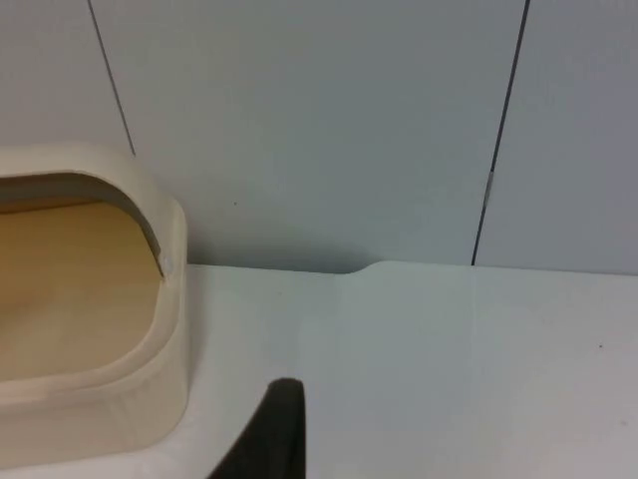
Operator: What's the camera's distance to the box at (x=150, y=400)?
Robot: 538 mm from the camera.
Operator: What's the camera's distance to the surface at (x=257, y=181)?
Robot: 708 mm from the camera.
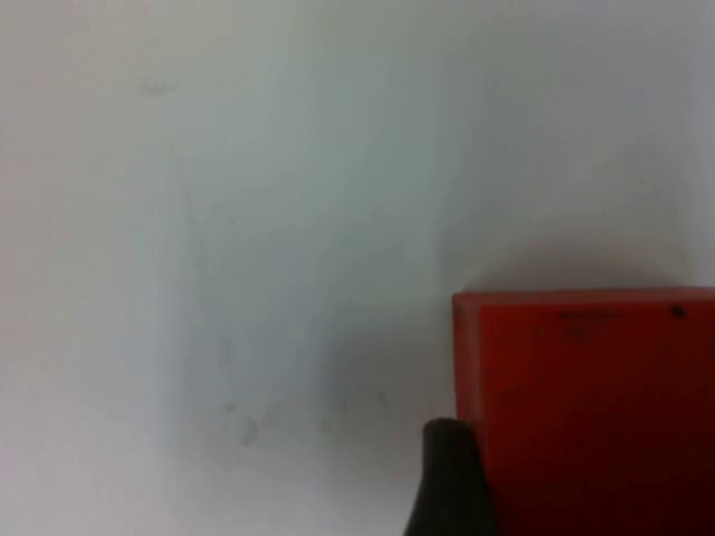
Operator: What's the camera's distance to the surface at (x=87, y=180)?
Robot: 147 mm from the camera.
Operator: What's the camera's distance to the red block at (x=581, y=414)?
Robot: 98 mm from the camera.
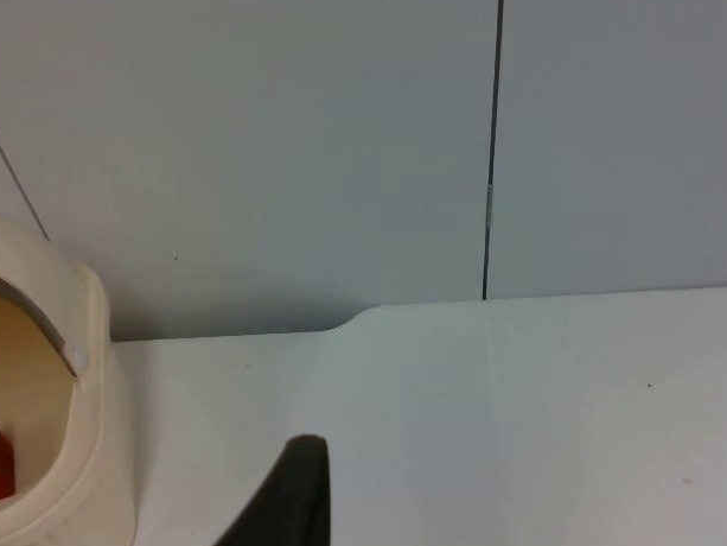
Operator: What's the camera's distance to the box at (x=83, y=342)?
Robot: 520 mm from the camera.
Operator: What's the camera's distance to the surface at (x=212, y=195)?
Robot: 632 mm from the camera.
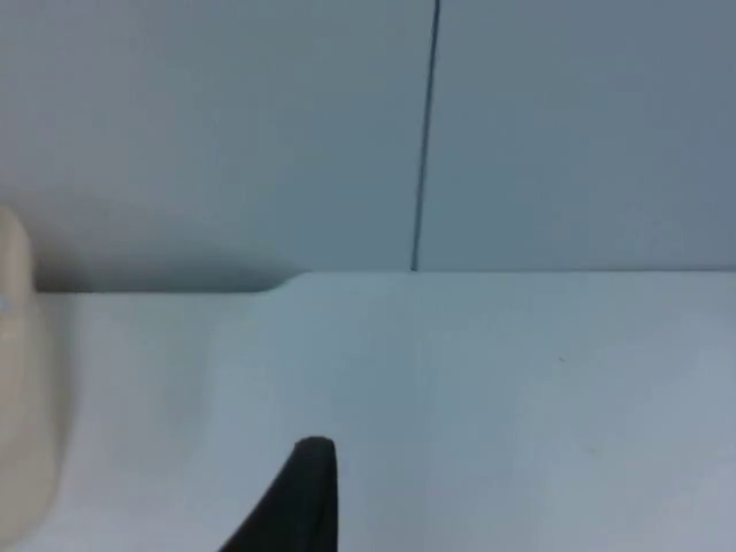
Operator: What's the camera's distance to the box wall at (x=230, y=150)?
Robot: 607 mm from the camera.
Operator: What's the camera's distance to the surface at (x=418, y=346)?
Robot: 665 mm from the camera.
